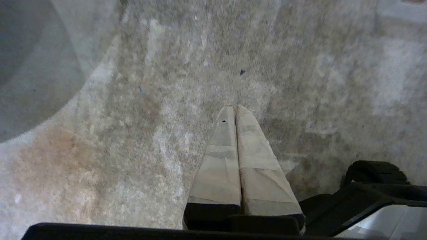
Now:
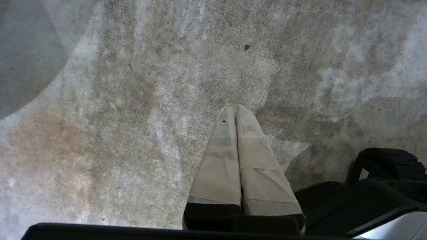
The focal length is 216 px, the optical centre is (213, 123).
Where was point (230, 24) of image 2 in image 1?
[227, 53]
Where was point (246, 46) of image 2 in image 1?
[241, 71]
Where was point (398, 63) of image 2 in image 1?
[374, 86]
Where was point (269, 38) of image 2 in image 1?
[261, 65]
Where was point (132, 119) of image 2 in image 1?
[139, 136]
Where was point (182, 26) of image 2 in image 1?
[186, 54]
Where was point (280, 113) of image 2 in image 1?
[274, 130]
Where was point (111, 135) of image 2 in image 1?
[118, 151]
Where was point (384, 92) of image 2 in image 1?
[365, 110]
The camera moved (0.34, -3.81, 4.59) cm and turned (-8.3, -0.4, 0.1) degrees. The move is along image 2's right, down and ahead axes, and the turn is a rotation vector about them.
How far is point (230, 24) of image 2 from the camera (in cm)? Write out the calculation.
In image 1: (227, 53)
Lens distortion: small
With the camera's turn undone = (227, 53) rotated by (8.3, 0.4, -0.1) degrees = (229, 16)
Shift in y = 16 - 24 = -8 px, too small to triangulate
Depth by eye: about 43.8 cm
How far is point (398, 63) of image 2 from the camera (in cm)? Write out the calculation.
In image 1: (374, 86)
Lens distortion: small
With the camera's turn undone = (374, 86) rotated by (8.3, 0.4, -0.1) degrees = (382, 52)
Shift in x = 382 - 398 = -16 px
Pixels from centre = 382 - 213 = 169 px
Depth = (focal length * move right - pixels from centre * move ahead) / shift = (216 * 0.34 - 169 * 4.59) / (-16) = (73.44 - 775.71) / (-16) = -702.27 / (-16) = 43.9 cm
